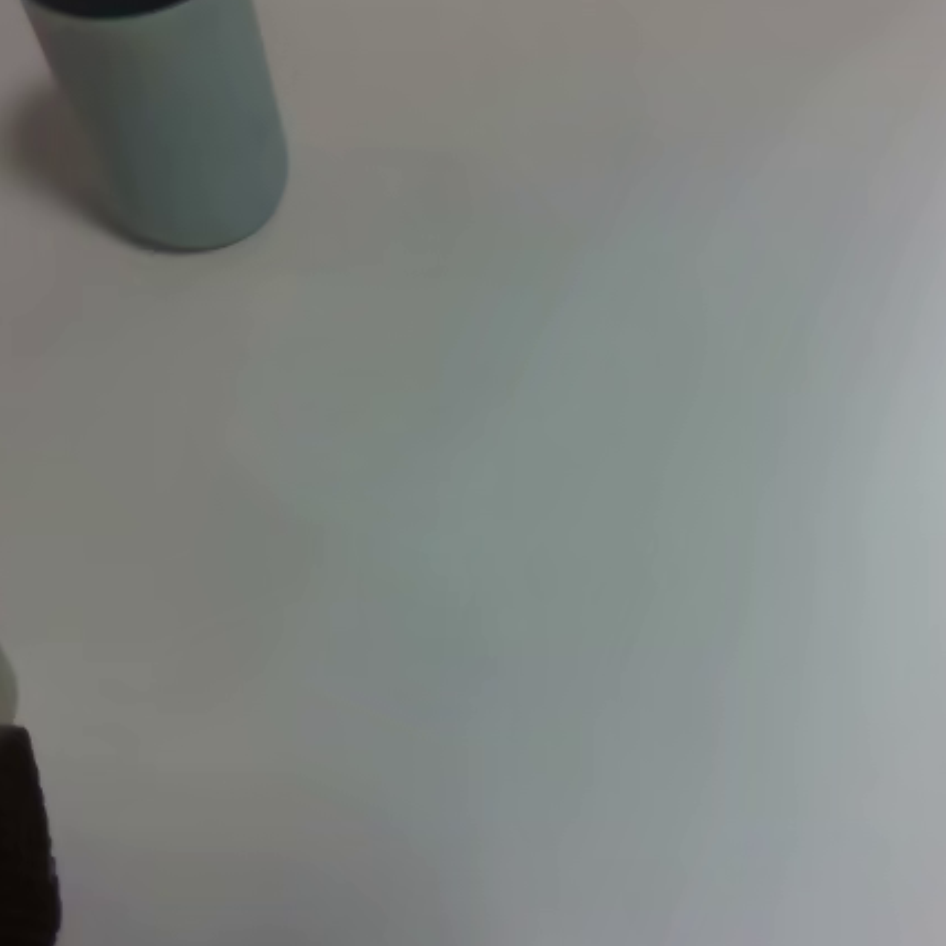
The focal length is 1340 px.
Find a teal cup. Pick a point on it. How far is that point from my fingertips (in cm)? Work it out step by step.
Where the fingertips would meet: at (629, 853), depth ≈ 12.0 cm
Teal cup: at (152, 47), depth ≈ 38.9 cm
Ahead = object depth − fingertip depth = 38.9 − 12.0 = 26.9 cm
Right of the fingertips ≈ -12.6 cm
Down from the fingertips ≈ -16.3 cm
Total distance = √(ahead² + right² + down²) = √(26.9² + (-12.6)² + (-16.3)²) = 33.9 cm
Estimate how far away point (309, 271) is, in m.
0.465
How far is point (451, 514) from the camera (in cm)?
40.2
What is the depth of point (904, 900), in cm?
33.0
